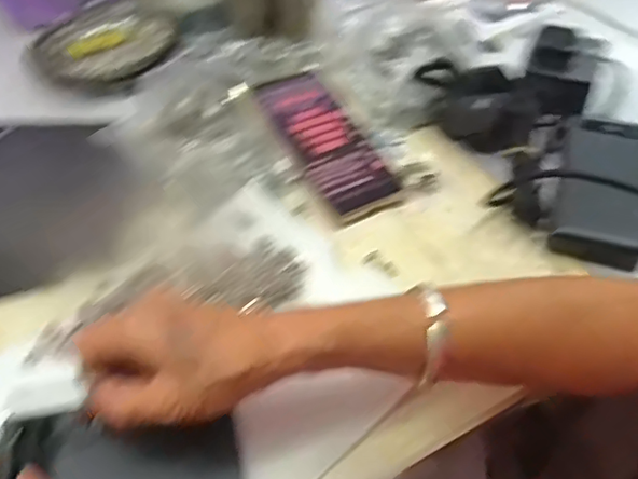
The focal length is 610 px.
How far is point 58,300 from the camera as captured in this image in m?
0.448

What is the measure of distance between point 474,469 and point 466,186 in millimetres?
706

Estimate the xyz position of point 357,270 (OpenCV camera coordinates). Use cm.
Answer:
(2.8, 2.3, 45.3)

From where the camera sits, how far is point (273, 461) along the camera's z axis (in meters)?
0.361

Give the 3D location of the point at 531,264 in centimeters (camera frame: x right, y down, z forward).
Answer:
(16.3, 1.9, 46.6)

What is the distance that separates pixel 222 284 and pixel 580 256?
272 millimetres

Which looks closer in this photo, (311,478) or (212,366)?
(212,366)

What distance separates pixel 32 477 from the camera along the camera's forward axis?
0.335m

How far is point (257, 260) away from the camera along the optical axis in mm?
451

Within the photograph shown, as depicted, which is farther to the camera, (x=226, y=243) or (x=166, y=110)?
(x=166, y=110)

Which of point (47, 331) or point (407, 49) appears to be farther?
point (407, 49)

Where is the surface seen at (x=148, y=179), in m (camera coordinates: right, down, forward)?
(-0.145, -0.051, 0.519)

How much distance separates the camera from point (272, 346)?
318 millimetres

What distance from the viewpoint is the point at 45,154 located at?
1.727 feet

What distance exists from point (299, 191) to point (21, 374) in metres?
0.242

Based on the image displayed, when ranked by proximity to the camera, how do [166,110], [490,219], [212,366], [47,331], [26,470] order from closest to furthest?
1. [212,366]
2. [26,470]
3. [47,331]
4. [490,219]
5. [166,110]

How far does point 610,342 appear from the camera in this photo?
327 mm

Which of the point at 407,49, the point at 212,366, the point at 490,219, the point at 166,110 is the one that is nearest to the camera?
the point at 212,366

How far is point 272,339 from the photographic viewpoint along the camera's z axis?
31.9 centimetres

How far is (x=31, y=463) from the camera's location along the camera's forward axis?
0.343 metres

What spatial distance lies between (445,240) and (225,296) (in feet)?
0.576

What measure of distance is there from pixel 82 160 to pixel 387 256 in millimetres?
276

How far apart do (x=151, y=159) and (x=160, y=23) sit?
198mm
